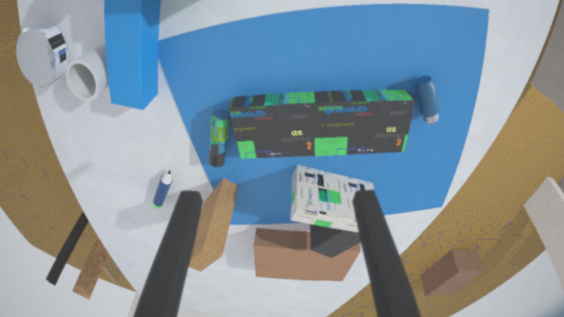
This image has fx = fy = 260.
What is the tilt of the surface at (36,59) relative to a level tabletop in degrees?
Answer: 0
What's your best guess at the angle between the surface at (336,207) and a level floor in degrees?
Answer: 90
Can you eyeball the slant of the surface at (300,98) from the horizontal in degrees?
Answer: 89
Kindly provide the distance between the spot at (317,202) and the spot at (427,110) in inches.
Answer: 6.2
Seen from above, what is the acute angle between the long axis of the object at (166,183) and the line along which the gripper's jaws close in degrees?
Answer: 59
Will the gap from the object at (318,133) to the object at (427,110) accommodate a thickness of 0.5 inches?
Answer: no
